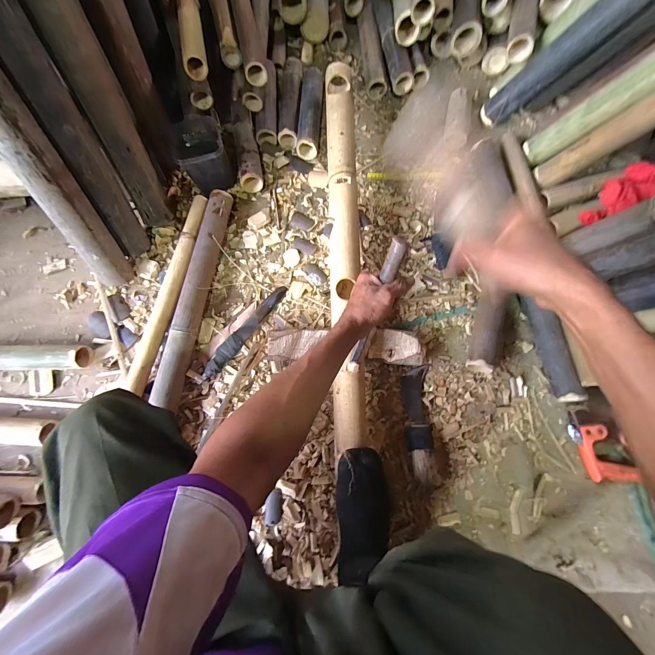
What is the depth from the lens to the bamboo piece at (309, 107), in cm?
78.5
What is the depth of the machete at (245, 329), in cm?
66.3
